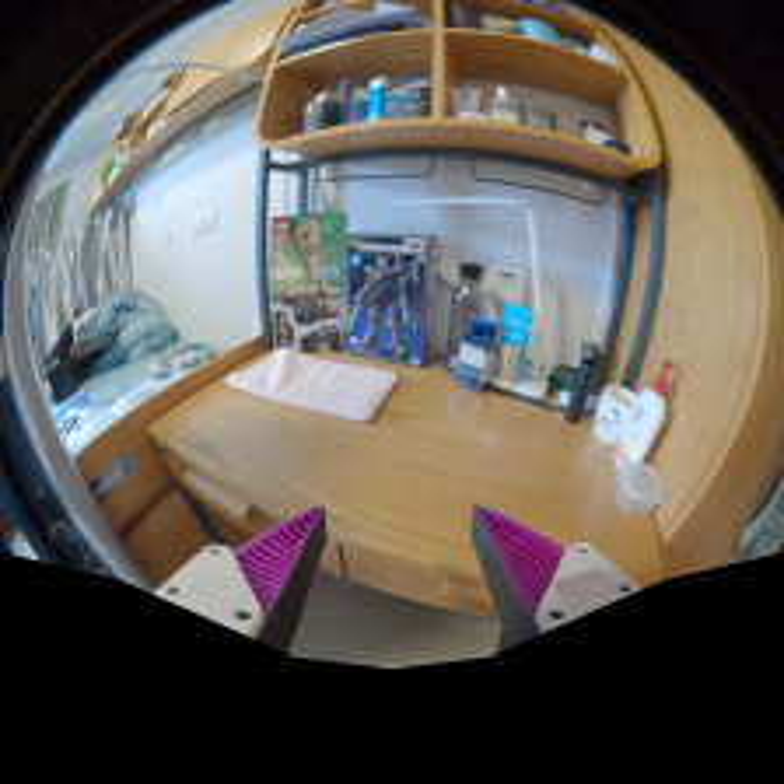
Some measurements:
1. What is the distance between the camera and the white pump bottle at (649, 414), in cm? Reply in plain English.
Maybe 35.4 cm.
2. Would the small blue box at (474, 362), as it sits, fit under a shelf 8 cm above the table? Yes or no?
no
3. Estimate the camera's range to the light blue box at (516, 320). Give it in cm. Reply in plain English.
About 57.7 cm.
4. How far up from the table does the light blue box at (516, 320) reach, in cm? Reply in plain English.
Its top is 18.5 cm up.
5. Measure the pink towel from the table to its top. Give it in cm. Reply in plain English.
It's 2.5 cm tall.
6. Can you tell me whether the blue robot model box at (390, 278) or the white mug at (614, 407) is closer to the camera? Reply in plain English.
Looks like the white mug.
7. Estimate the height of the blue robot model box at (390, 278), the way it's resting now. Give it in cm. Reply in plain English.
I'd say 28.9 cm.
